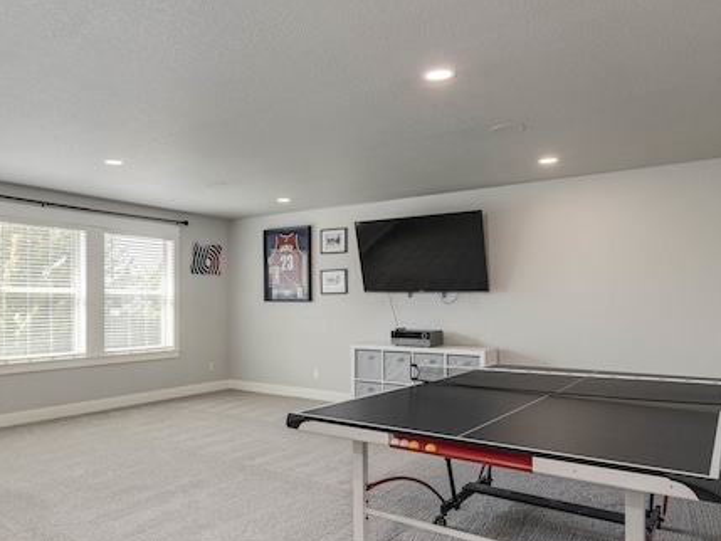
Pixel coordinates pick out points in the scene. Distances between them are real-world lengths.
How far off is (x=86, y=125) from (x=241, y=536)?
112 inches

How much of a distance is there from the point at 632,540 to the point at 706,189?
4174mm

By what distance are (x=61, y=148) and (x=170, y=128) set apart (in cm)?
110

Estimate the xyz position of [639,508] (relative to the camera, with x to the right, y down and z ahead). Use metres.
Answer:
(0.88, 0.76, 1.88)

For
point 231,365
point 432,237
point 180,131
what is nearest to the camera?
point 180,131

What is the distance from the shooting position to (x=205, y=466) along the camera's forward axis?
13.6ft

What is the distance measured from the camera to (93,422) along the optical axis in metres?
5.54

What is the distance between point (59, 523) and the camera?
2.95 m

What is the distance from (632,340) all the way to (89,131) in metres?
4.92

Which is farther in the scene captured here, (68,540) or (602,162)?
(602,162)

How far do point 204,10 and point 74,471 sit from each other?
3342 millimetres

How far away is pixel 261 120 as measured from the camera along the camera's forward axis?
375 centimetres

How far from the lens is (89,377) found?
6.10 metres

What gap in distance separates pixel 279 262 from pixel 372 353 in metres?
2.05

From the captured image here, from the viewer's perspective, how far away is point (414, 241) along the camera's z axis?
21.0 feet

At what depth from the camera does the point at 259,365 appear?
775 cm

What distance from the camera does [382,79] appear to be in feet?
10.5

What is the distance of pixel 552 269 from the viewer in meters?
5.84

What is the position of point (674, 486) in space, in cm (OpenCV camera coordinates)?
(87, 61, 165)

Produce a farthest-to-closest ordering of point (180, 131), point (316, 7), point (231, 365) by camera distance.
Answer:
point (231, 365)
point (180, 131)
point (316, 7)

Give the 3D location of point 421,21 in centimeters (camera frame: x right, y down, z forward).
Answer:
(25, -109, 257)

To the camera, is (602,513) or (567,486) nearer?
(602,513)

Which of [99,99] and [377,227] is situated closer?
[99,99]
